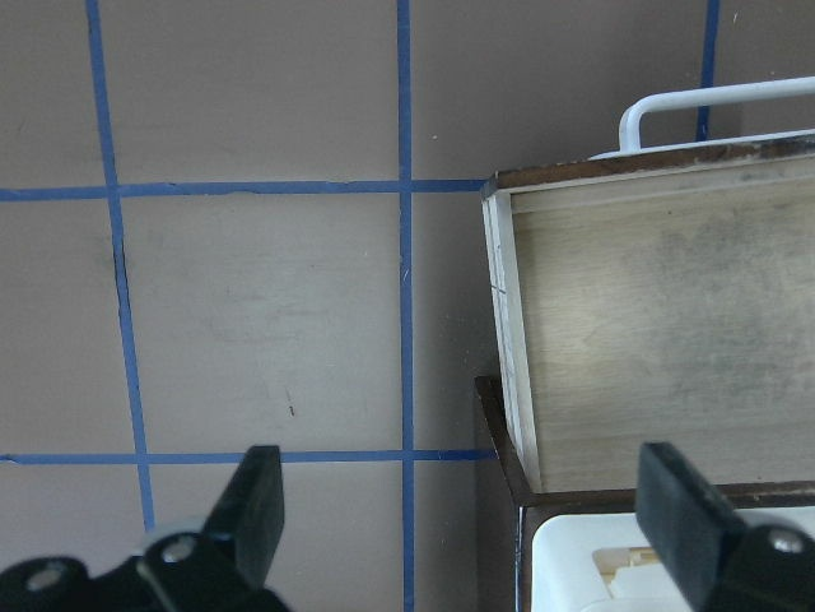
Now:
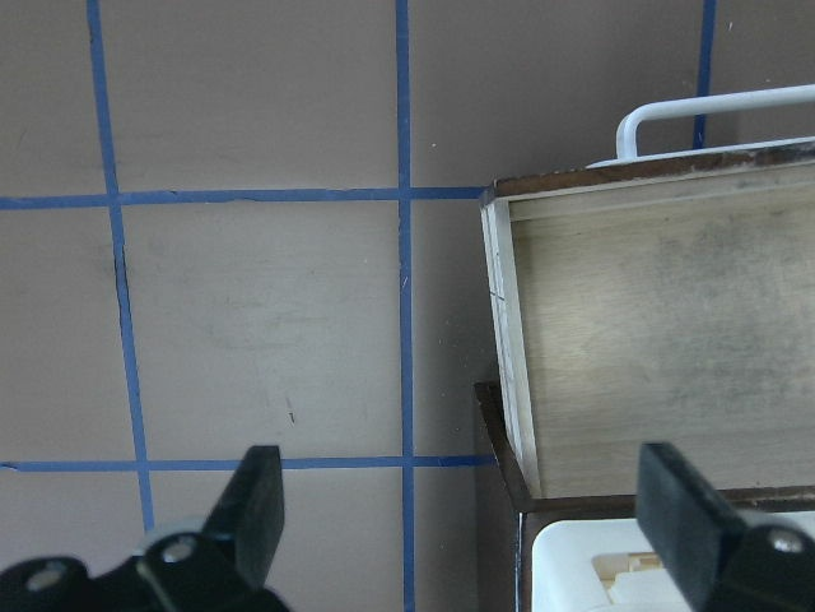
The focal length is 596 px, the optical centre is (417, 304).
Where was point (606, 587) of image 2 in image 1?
[607, 581]
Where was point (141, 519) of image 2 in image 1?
[141, 513]
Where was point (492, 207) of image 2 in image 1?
[493, 199]
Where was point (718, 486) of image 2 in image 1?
[720, 481]
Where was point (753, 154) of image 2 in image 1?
[757, 147]
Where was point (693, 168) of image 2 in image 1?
[696, 161]
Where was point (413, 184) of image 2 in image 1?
[414, 176]
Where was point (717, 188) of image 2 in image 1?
[721, 180]
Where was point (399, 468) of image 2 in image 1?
[399, 462]
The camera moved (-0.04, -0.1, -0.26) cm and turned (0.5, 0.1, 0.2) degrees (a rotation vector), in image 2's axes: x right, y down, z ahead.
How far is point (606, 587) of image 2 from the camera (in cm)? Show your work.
Match in image 1: (607, 581)
Lens distortion: small
Corrected for the turn = (607, 581) rotated by (-0.5, -0.1, -0.2) degrees = (608, 587)
Disparity in x = 608 − 606 = 2 px, too small to triangulate
Depth ≈ 28.3 cm
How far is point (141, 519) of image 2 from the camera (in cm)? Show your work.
Match in image 1: (141, 513)
Lens distortion: small
Corrected for the turn = (141, 513) rotated by (-0.5, -0.1, -0.2) degrees = (140, 520)
Disparity in x = 140 − 141 = -1 px, too small to triangulate
Depth ≈ 54.7 cm
